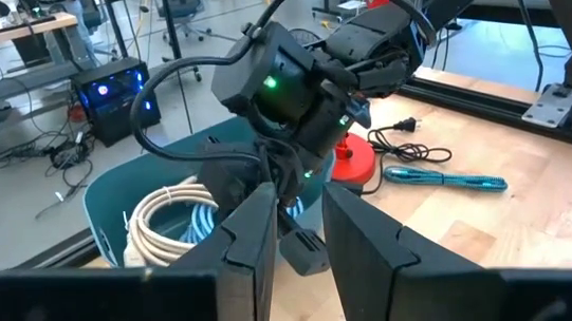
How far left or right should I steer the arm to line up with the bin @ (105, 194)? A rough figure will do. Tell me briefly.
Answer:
0.21 meters left, approximately.
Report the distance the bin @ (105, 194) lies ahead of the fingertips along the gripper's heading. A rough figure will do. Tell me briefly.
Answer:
0.28 meters or so.
